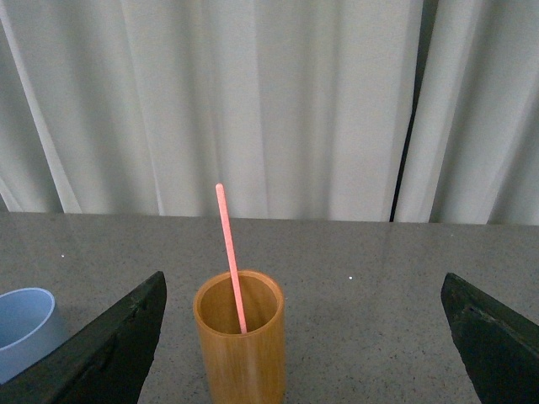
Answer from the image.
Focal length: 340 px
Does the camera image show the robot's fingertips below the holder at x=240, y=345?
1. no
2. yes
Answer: 1. no
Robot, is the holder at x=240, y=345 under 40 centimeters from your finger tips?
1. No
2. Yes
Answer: 2. Yes
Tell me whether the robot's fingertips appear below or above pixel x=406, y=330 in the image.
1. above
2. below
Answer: 1. above
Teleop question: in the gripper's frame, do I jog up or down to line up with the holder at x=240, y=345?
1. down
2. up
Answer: 1. down
